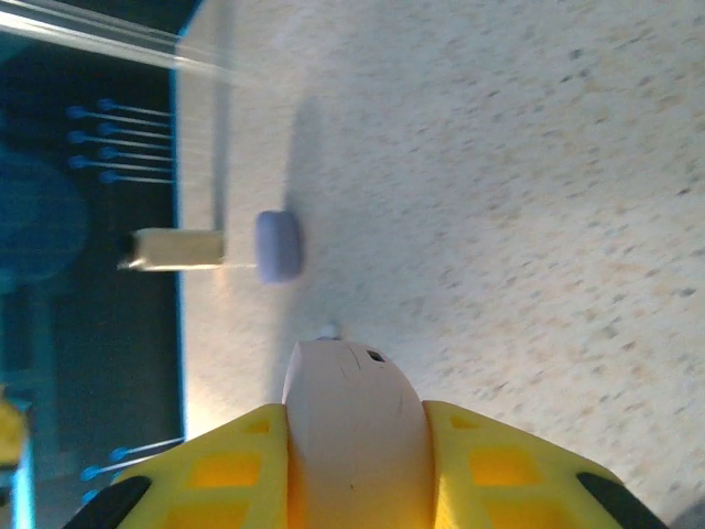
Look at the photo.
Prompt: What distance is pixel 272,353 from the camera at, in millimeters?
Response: 393 mm

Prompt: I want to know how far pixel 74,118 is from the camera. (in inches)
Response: 24.9 in

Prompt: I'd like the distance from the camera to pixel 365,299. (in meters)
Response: 0.277 m

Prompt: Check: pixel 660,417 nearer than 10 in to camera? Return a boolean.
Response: true

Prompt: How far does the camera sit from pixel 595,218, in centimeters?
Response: 15.9 cm

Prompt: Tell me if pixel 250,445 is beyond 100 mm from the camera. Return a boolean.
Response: false

